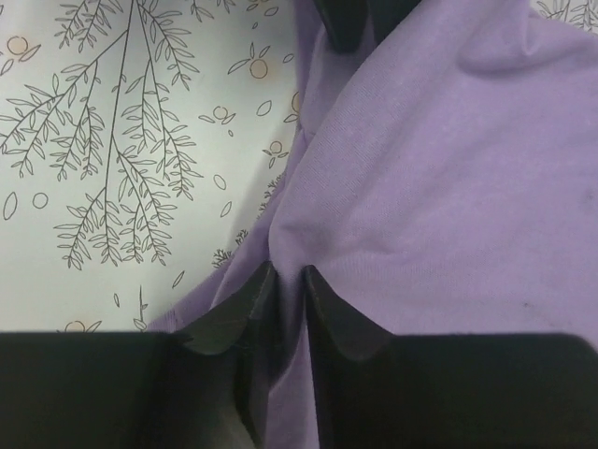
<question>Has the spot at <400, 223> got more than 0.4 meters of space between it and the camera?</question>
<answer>No</answer>
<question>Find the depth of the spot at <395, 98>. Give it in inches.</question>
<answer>5.3 inches</answer>
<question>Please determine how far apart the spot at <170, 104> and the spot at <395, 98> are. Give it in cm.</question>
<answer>9.3 centimeters</answer>
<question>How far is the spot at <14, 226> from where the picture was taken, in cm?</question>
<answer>14.6 centimeters</answer>
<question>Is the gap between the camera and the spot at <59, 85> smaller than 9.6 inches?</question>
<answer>Yes</answer>
